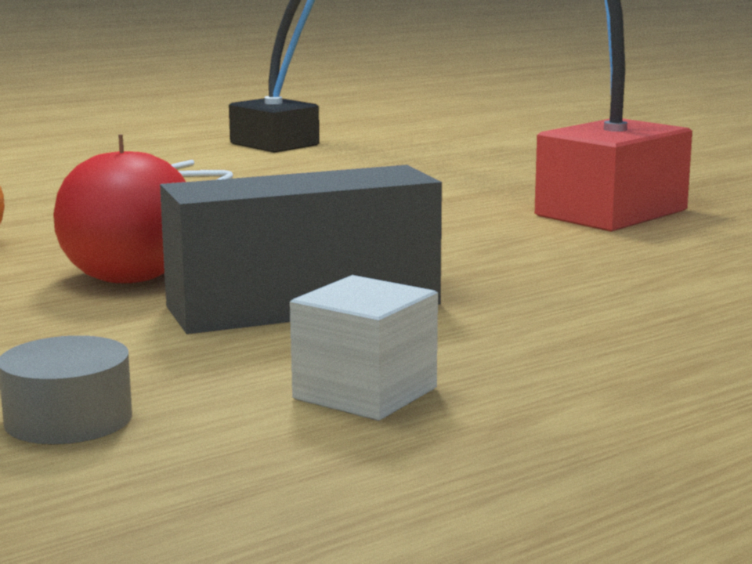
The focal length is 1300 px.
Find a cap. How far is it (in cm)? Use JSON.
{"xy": [65, 389], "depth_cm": 50.2}
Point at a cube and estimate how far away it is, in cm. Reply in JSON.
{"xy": [364, 346], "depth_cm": 52.3}
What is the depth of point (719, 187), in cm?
95.1
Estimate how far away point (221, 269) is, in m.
0.633
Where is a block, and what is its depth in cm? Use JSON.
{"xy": [294, 240], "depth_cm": 64.3}
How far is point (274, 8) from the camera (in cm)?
250.9
